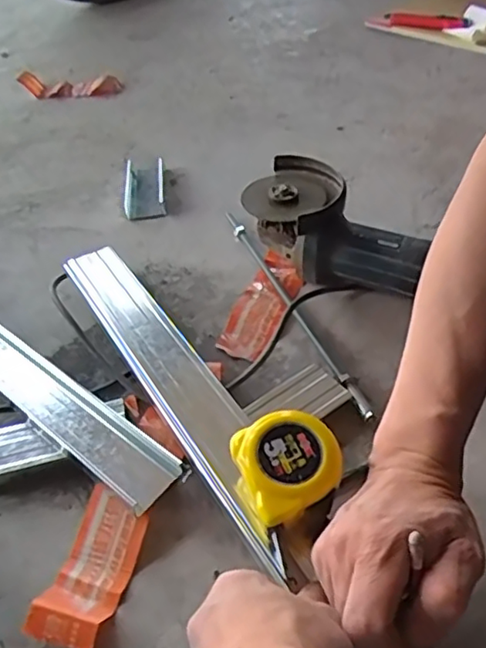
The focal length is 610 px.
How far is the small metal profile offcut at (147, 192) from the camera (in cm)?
79.8
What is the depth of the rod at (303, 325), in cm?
61.8
